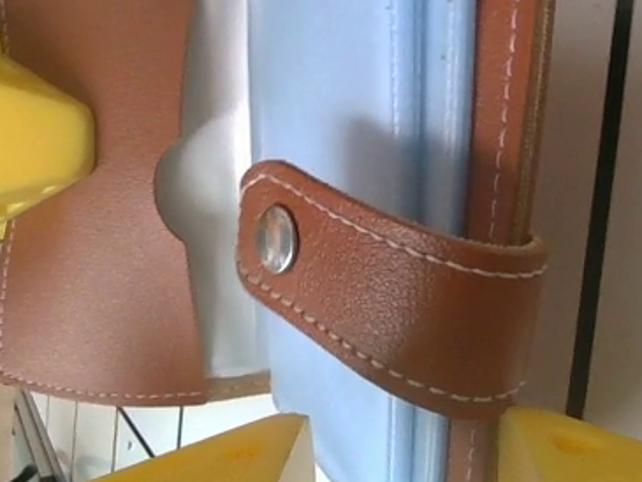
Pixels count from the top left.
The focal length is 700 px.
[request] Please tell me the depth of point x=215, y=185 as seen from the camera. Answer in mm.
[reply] 152 millimeters.
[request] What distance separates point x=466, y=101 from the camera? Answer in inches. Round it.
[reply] 3 inches.
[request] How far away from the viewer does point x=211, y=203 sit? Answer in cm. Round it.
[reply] 15 centimeters.
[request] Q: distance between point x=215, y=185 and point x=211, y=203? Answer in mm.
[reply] 4 millimeters.
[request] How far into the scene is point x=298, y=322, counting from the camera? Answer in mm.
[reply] 98 millimeters.
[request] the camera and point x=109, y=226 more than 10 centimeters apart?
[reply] Yep.
